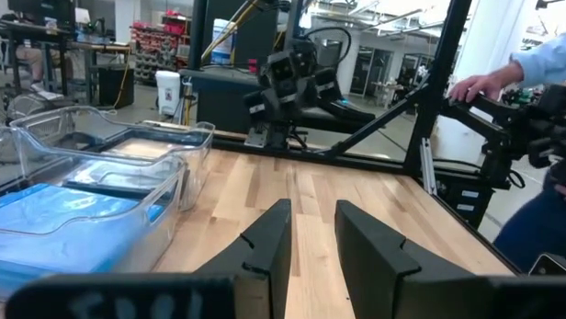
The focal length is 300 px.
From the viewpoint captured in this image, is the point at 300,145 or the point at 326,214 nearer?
the point at 326,214

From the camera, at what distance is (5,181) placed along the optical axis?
0.375 m

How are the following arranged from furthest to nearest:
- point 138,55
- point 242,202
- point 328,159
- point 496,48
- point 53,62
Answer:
point 138,55
point 53,62
point 496,48
point 328,159
point 242,202

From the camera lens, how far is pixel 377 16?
12.429 feet

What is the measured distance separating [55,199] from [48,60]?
362.6cm

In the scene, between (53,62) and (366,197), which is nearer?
(366,197)

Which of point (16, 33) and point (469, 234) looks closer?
point (469, 234)

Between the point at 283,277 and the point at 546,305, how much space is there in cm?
5.9

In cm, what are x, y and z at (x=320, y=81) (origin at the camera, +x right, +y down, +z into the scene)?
(6.8, -14.2, 54.1)

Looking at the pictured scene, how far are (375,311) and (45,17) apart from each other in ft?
12.769

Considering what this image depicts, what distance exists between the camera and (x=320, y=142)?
727 mm

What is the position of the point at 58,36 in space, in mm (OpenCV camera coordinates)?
(-2208, -1210, 2943)

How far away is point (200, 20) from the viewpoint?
69.9cm

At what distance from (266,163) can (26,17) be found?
11.676ft

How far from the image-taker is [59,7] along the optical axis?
9.510 ft

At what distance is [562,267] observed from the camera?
1.182 ft

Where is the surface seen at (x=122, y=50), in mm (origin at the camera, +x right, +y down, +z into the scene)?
(-1795, -1224, 3346)

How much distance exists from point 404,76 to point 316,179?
3.578m

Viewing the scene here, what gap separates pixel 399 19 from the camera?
145.60 inches

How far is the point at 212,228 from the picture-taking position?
367mm

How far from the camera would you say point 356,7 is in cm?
377.8

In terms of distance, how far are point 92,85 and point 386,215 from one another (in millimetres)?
3602

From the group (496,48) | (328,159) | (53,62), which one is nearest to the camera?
(328,159)
